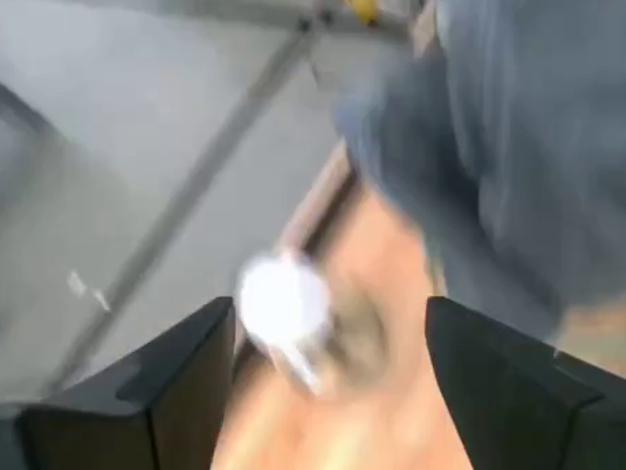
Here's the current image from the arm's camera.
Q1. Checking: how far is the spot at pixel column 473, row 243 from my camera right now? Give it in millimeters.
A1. 229 millimeters

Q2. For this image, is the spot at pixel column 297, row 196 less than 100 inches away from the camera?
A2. yes

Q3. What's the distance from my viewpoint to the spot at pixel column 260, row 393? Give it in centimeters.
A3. 39.6 centimeters

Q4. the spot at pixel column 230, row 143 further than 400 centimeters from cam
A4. no

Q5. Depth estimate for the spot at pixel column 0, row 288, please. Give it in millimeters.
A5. 1912 millimeters

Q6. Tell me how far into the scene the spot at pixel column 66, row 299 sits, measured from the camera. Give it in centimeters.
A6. 176.2 centimeters

